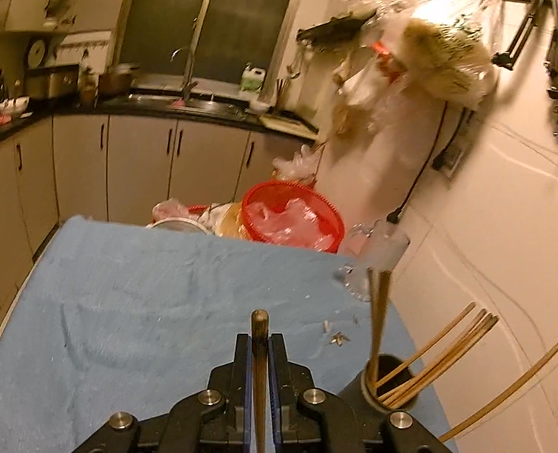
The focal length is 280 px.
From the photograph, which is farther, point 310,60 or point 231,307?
point 310,60

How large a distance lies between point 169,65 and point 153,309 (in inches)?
72.33

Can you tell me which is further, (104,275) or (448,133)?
(448,133)

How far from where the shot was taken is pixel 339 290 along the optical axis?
54.6 centimetres

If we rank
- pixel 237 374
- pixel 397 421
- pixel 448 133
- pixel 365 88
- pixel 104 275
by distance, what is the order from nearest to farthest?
1. pixel 397 421
2. pixel 237 374
3. pixel 104 275
4. pixel 448 133
5. pixel 365 88

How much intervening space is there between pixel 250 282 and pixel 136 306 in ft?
0.658

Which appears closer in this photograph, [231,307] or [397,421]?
[397,421]

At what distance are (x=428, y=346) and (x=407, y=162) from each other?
1.681ft

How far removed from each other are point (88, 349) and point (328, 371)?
1.116 ft

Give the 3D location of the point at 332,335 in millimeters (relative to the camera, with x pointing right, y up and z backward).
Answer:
(92, -177, -437)

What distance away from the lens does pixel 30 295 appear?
293mm

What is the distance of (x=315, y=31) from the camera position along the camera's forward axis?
1321 millimetres

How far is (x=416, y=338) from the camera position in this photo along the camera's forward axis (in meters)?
0.596

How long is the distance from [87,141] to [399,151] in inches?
56.17

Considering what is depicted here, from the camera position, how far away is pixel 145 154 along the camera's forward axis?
1.319 metres

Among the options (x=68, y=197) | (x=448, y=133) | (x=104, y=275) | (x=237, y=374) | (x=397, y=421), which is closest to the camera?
(x=397, y=421)

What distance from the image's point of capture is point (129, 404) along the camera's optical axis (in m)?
0.238

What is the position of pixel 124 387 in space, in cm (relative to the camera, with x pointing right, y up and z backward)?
(-18.0, -18.4, -25.4)

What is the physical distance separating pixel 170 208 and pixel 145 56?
1399 millimetres

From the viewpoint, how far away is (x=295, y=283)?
522mm

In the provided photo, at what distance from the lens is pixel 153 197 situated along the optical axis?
146.4 centimetres

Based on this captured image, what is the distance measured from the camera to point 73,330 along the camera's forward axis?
28.5cm

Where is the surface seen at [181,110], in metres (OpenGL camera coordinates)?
(-0.467, 0.594, -1.268)
